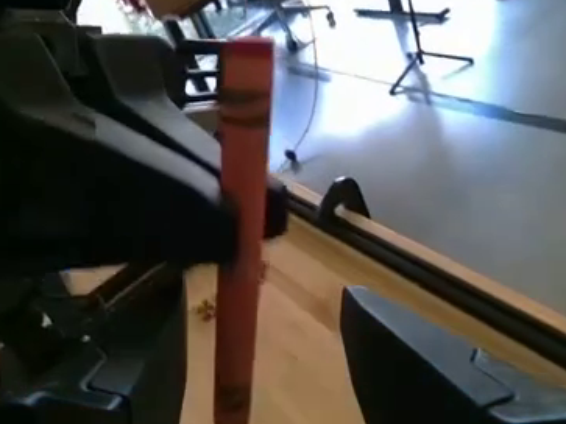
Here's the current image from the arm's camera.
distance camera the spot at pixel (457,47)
267.7 cm
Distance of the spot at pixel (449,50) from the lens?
268.3 cm
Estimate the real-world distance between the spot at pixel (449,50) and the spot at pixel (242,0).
137.5 cm
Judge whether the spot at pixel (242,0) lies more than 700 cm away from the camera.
No
